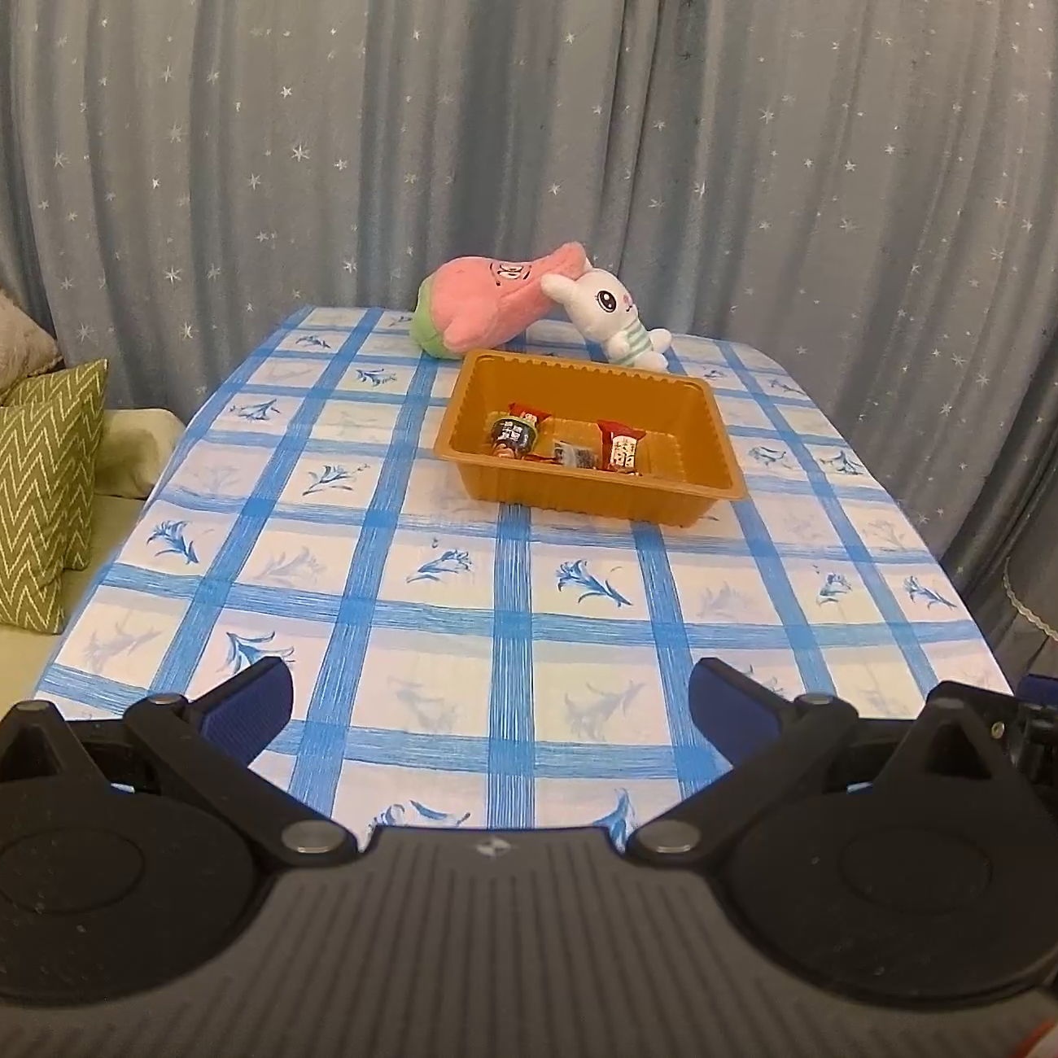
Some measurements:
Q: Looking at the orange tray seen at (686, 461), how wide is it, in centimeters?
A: ~27.7 cm
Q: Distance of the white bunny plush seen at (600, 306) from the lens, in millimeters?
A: ~722 mm
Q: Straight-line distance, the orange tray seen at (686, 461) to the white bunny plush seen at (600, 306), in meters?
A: ~0.238 m
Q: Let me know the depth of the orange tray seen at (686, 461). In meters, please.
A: ~0.623 m
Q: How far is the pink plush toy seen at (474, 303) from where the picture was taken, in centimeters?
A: ~73.5 cm
